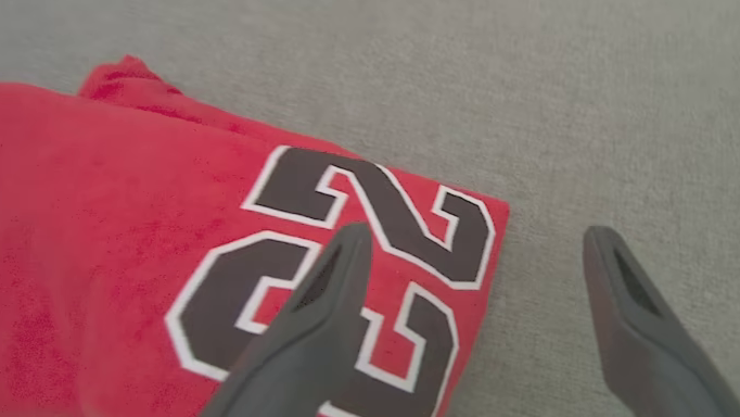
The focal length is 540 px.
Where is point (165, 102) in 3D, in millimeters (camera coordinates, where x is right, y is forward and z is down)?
(-82, 234, -44)

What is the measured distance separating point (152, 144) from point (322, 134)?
0.258ft

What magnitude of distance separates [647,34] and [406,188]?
195 millimetres

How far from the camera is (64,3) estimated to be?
1.012ft

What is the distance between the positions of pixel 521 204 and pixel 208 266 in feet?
0.42

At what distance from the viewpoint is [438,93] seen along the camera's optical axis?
10.21 inches

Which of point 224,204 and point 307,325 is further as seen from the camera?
point 224,204

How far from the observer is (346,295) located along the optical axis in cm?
9.5

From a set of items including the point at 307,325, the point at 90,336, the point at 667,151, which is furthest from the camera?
the point at 667,151

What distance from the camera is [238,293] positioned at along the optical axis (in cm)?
15.9

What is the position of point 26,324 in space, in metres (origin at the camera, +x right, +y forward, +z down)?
(-0.096, 0.174, 0.032)

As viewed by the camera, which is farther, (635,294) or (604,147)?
(604,147)

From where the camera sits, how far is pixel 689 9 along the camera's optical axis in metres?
0.29

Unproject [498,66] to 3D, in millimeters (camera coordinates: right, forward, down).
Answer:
(65, 266, -72)

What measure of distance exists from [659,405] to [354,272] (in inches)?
2.08

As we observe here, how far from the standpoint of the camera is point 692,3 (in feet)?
0.97

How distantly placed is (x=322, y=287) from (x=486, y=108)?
17.9 cm

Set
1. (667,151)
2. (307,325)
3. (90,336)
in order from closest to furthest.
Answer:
(307,325) → (90,336) → (667,151)

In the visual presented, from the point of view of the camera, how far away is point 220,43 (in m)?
0.28

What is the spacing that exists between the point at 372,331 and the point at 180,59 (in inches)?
7.45

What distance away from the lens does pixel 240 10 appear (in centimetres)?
29.6

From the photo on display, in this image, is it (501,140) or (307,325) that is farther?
(501,140)

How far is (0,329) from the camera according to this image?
0.578ft
